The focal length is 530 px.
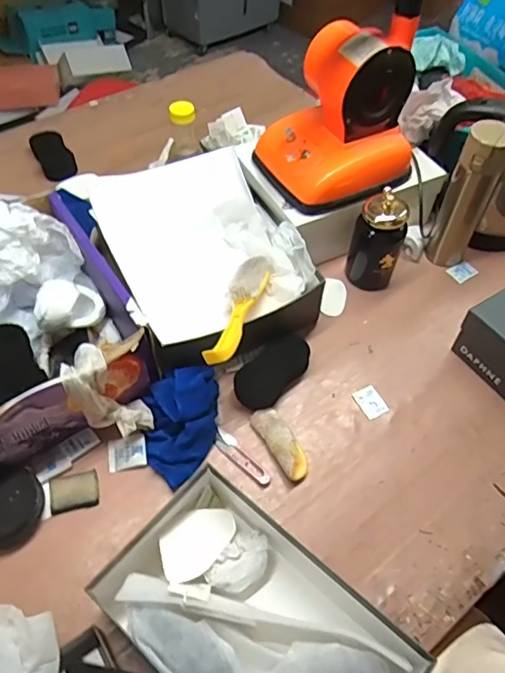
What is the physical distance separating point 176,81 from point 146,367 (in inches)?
33.38

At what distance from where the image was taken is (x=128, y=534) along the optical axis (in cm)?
64.1

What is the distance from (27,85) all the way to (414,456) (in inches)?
89.01

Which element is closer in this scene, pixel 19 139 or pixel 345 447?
pixel 345 447

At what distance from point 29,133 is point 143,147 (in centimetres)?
25.3

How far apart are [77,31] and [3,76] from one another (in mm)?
444

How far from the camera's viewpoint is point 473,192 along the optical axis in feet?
2.59

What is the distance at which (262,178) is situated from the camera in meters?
0.86

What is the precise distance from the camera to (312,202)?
0.81 metres

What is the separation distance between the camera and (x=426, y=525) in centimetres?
65.1

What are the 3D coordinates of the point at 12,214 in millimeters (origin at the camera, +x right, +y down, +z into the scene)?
(-337, -172, 743)

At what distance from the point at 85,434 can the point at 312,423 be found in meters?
0.31

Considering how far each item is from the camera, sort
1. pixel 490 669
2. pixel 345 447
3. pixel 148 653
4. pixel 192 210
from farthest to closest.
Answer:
pixel 192 210 → pixel 345 447 → pixel 490 669 → pixel 148 653

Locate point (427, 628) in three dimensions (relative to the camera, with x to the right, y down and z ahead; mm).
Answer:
(191, 319, 579)

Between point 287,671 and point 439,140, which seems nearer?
point 287,671

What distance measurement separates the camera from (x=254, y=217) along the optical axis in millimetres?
824

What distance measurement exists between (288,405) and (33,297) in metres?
0.39

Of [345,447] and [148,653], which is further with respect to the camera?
[345,447]

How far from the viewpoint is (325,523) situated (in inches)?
25.76

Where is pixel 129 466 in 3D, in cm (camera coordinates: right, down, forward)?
(-16.0, 16.8, 68.7)

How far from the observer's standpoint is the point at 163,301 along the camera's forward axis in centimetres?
78.5

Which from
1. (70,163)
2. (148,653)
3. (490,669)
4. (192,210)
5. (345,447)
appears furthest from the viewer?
(70,163)

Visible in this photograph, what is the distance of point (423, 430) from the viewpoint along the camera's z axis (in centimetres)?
72.9
